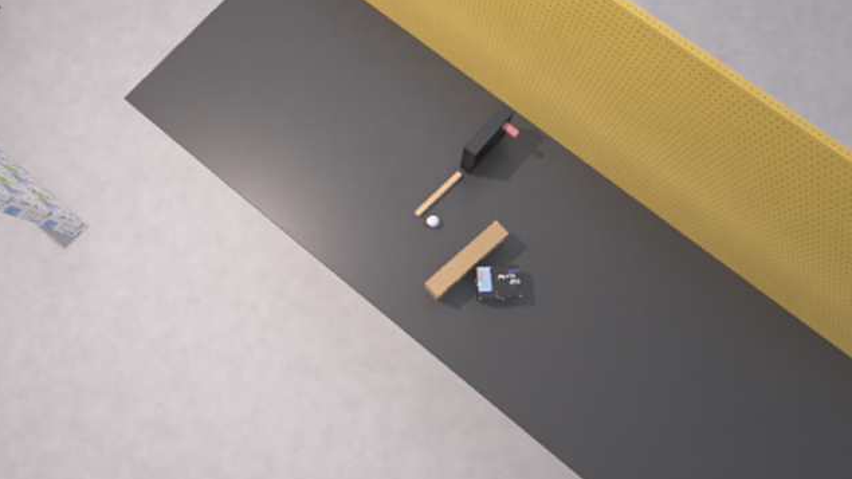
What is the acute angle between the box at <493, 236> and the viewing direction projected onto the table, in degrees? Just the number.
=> 46
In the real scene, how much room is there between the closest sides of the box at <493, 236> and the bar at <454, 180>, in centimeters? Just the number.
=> 14.2
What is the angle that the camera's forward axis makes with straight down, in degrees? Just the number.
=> 14
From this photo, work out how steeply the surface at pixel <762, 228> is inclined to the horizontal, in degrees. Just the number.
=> 90
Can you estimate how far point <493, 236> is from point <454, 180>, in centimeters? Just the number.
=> 18.9
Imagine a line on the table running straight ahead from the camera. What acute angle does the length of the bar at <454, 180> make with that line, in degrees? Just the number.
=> 43
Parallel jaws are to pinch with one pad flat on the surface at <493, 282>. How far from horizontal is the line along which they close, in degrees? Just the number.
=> 90
